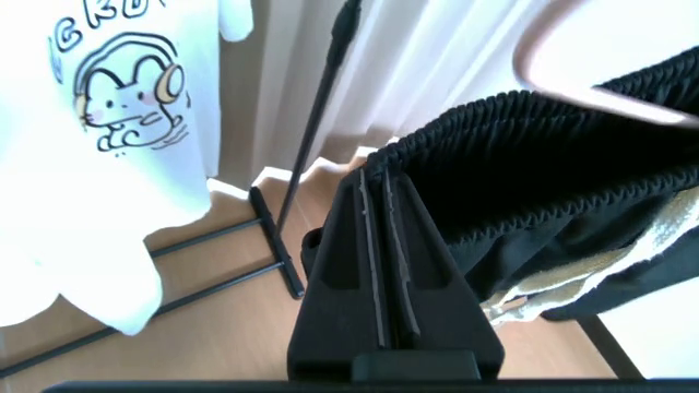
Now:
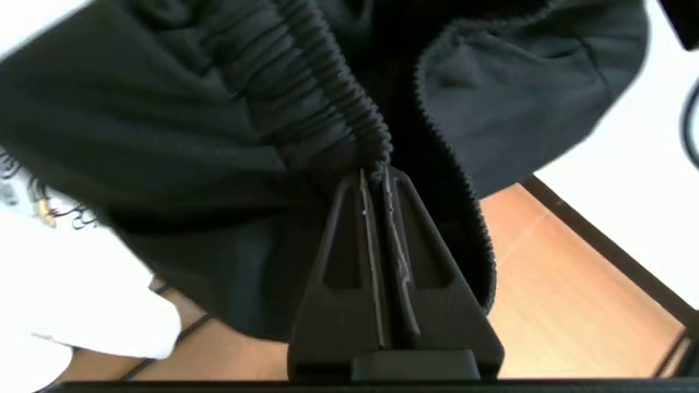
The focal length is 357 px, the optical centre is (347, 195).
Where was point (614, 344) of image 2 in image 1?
out of view
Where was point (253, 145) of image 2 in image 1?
out of view
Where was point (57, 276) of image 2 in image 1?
[83, 189]
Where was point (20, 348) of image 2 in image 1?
[18, 259]
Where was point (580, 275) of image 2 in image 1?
[576, 368]
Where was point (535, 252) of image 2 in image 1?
[536, 331]
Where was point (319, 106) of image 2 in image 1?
out of view
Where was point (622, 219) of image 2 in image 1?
[633, 322]
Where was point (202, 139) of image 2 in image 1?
out of view
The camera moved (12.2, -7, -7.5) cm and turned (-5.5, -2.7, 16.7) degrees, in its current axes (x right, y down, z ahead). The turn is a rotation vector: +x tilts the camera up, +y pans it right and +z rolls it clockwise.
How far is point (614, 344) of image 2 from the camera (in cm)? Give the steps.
Match in image 1: out of view, so can't triangulate
Estimated depth ≈ 120.4 cm
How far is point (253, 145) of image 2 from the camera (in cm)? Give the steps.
Match in image 1: out of view, so can't triangulate
Estimated depth ≈ 12.7 cm
